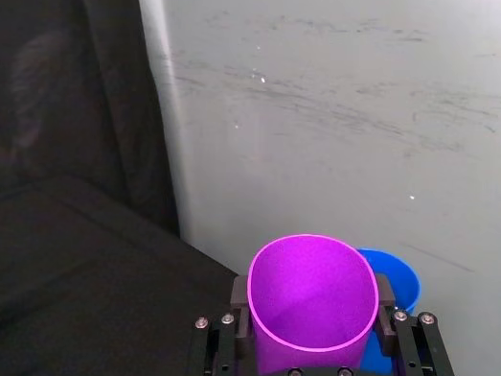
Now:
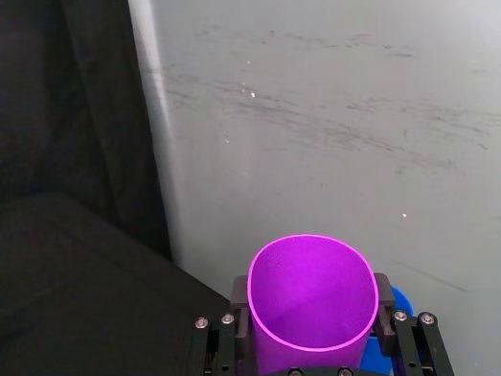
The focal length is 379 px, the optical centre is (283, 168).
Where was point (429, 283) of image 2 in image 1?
[435, 264]
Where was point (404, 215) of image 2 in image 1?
[412, 197]
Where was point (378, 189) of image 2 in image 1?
[387, 172]
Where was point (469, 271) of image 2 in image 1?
[475, 252]
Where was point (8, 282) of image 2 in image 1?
[29, 259]
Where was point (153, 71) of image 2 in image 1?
[163, 57]
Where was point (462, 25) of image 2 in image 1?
[472, 9]
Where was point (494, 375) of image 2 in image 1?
[497, 352]
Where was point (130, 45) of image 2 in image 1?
[141, 31]
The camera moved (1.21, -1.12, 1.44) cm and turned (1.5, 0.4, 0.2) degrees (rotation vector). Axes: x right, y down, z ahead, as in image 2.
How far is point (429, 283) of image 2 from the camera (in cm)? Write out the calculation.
Same point in image 1: (435, 264)
Lens distortion: small
Corrected for the turn = (435, 264) rotated by (-1.5, -0.4, -0.2) degrees = (433, 274)
Shift in y = 274 - 283 = -9 px, too small to triangulate
Depth ≈ 59.0 cm
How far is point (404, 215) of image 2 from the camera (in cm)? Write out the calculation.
Same point in image 1: (412, 197)
Lens distortion: small
Corrected for the turn = (412, 197) rotated by (-1.5, -0.4, -0.2) degrees = (409, 206)
Shift in y = 206 - 215 = -9 px, too small to triangulate
Depth ≈ 57.9 cm
